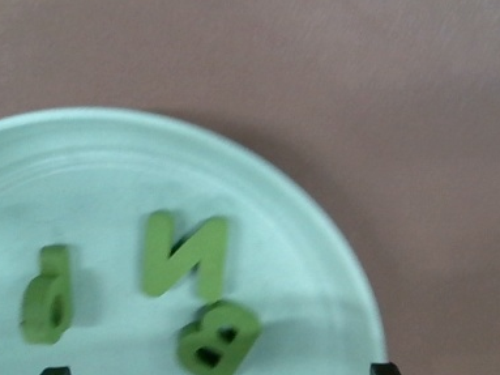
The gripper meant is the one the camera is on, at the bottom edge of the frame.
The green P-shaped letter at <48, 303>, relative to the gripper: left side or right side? left
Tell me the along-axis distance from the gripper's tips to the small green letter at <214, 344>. Still 2.5 centimetres.
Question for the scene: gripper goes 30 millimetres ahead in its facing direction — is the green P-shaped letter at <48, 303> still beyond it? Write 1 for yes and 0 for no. 0
